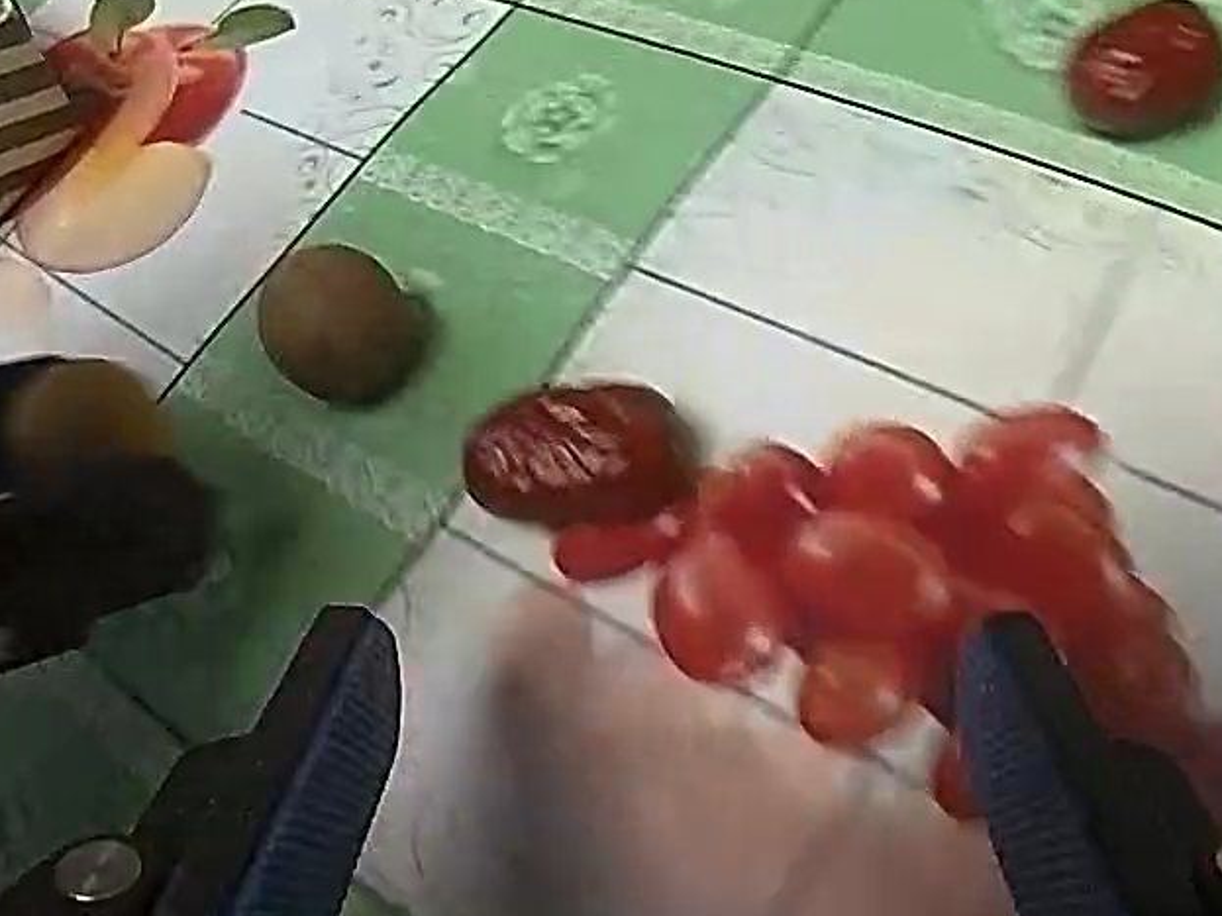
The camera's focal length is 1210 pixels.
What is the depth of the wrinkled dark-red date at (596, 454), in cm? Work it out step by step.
Real size ≈ 3.1 cm
Edge pixels: (461, 467), (699, 445)
Size in the image = sqrt((699 - 461)^2 + (467 - 445)^2) = 239 px
Distance = focal length * real size / size in the image = 1210 * 3.1 / 239 = 15.7 cm
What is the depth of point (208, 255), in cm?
20.2
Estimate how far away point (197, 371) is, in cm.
18.7
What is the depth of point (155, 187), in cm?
21.7
